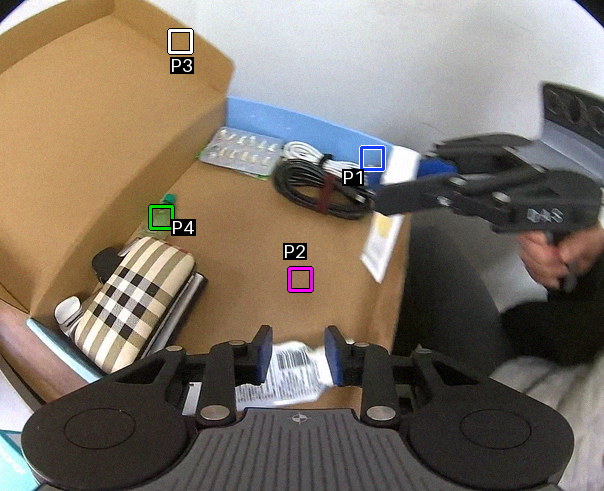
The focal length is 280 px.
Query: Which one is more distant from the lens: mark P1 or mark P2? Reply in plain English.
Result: Farther: mark P1
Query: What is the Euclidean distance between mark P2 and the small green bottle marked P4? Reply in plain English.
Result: The distance is about 14.7 centimetres.
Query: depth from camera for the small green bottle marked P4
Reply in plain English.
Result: Its depth is about 24.8 centimetres.
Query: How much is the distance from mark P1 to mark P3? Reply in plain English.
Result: Looks like 28.4 centimetres.
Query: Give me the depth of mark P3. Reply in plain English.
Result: Close to 24.3 centimetres.
